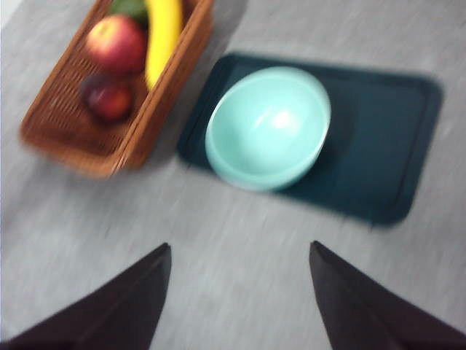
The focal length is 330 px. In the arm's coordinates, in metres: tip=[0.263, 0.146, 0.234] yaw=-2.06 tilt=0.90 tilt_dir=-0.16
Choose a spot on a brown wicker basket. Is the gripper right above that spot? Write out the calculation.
Brown wicker basket: pixel (57, 127)
Going straight down, the gripper lands at: (325, 303)
Gap right in the image ≈ -0.337 m
Gap up in the image ≈ 0.235 m
Image right, in the arm's axes = (cos(yaw), sin(yaw)) = (cos(-2.06), sin(-2.06)) = (-0.470, -0.883)
Image up, in the arm's axes = (-sin(yaw), cos(yaw)) = (0.883, -0.470)
Move = gap right · image right + gap up · image up = -0.337 · (-0.470, -0.883) + 0.235 · (0.883, -0.470) = (0.366, 0.187) m
New position = tip + move = (0.263, 0.146) + (0.366, 0.187) = (0.629, 0.333) m
Length of the move = √(0.366² + 0.187²) = 0.411 m
Lined up (within 0.02 m)? 0.411 ≥ 0.02, so no
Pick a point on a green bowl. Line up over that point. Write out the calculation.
Green bowl: pixel (267, 127)
Going straight down, the gripper lands at: (325, 303)
Gap right in the image ≈ -0.041 m
Gap up in the image ≈ 0.186 m
Image right, in the arm's axes = (cos(yaw), sin(yaw)) = (cos(-2.06), sin(-2.06)) = (-0.470, -0.883)
Image up, in the arm's axes = (-sin(yaw), cos(yaw)) = (0.883, -0.470)
Move = gap right · image right + gap up · image up = -0.041 · (-0.470, -0.883) + 0.186 · (0.883, -0.470) = (0.184, -0.051) m
New position = tip + move = (0.263, 0.146) + (0.184, -0.051) = (0.447, 0.095) m
Length of the move = √(0.184² + (-0.051)²) = 0.191 m
Already lined up (within 0.02 m)? 0.191 ≥ 0.02, so no
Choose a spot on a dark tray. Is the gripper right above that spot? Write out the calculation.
Dark tray: pixel (365, 174)
Going straight down, the gripper lands at: (325, 303)
Gap right in the image ≈ 0.052 m
Gap up in the image ≈ 0.116 m
Image right, in the arm's axes = (cos(yaw), sin(yaw)) = (cos(-2.06), sin(-2.06)) = (-0.470, -0.883)
Image up, in the arm's axes = (-sin(yaw), cos(yaw)) = (0.883, -0.470)
Move = gap right · image right + gap up · image up = 0.052 · (-0.470, -0.883) + 0.116 · (0.883, -0.470) = (0.078, -0.100) m
New position = tip + move = (0.263, 0.146) + (0.078, -0.100) = (0.341, 0.046) m
Length of the move = √(0.078² + (-0.100)²) = 0.127 m
Lined up (within 0.02 m)? 0.127 ≥ 0.02, so no
